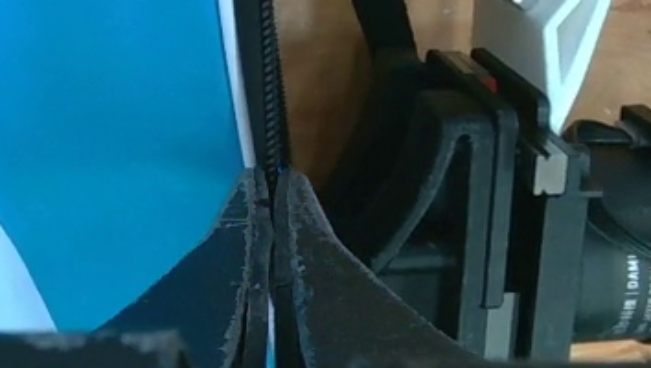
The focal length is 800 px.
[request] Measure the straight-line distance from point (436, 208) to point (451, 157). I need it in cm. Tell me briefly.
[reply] Straight-line distance, point (436, 208) to point (451, 157): 1.9 centimetres.
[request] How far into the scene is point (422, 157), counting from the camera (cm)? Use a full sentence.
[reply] From the lens, point (422, 157) is about 18.1 centimetres away.
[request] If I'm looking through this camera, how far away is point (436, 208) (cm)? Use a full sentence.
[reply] Point (436, 208) is at a depth of 19.2 centimetres.
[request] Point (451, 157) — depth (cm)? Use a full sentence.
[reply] Point (451, 157) appears at a camera distance of 17.6 centimetres.
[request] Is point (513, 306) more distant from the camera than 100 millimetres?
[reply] Yes.
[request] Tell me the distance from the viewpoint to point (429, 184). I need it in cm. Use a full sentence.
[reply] The distance from the camera to point (429, 184) is 17.8 centimetres.
